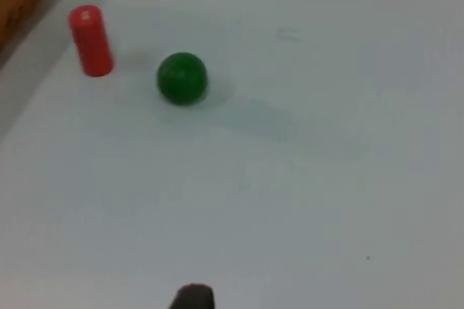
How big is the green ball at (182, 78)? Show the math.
Actual size: about 4.4 cm
Edge pixels: (182, 52), (182, 104)
Size in pixels = 104 - 52 = 52 px
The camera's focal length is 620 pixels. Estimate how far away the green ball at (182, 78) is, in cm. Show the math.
Distance from the camera = focal length * actual size / size in pixels = 620 * 4.4 / 52 = 52.5 cm
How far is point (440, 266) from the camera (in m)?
0.446
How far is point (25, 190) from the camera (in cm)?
50.1
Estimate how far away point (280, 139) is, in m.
0.529
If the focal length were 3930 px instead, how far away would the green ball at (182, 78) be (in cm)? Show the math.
Distance from the camera = focal length * actual size / size in pixels = 3930 * 4.4 / 52 = 332.5 cm
